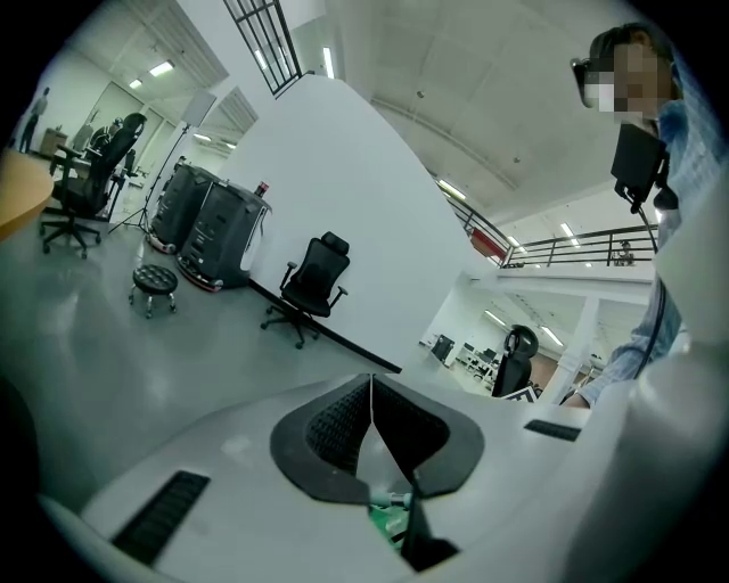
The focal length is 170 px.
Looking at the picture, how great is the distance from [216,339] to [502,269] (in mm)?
5256

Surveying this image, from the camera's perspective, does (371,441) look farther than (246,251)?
No

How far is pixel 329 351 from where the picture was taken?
1885mm

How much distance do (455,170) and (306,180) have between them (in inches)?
247.82

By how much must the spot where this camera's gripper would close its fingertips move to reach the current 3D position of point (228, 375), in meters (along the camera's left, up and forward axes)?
(0.860, -0.467, 0.720)

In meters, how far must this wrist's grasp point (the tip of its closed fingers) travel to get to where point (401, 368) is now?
2.487

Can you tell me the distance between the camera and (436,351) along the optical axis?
198.96 inches

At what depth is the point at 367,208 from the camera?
2051mm

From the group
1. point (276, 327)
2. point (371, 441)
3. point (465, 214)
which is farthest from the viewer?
point (465, 214)

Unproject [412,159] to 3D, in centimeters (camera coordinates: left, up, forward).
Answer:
(-64.1, 183.0, 202.1)

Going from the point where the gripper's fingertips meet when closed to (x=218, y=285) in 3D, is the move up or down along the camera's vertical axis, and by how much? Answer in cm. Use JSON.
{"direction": "up", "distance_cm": 11.3}

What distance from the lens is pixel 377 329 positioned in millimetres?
2231

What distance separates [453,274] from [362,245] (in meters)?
1.299

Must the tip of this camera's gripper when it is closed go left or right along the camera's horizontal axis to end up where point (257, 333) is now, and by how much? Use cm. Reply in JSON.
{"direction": "left", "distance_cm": 100.6}

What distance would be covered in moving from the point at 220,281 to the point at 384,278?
1.889 m

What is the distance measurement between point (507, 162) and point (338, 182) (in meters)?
5.823

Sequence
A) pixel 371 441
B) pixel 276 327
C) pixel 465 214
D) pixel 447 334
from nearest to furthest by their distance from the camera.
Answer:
pixel 371 441 → pixel 276 327 → pixel 465 214 → pixel 447 334

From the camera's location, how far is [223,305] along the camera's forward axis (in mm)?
1390

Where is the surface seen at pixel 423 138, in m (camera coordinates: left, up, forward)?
(-1.989, 5.411, 4.749)

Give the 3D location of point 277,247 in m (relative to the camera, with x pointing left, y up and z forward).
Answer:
(1.147, 0.557, 2.032)

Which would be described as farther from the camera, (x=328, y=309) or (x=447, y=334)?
(x=447, y=334)

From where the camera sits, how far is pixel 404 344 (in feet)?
7.457

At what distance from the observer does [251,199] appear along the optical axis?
1.403 metres

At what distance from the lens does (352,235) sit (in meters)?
2.080

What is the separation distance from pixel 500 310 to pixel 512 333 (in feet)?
22.629

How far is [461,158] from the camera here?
4765 millimetres

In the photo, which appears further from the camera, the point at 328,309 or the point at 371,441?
the point at 328,309
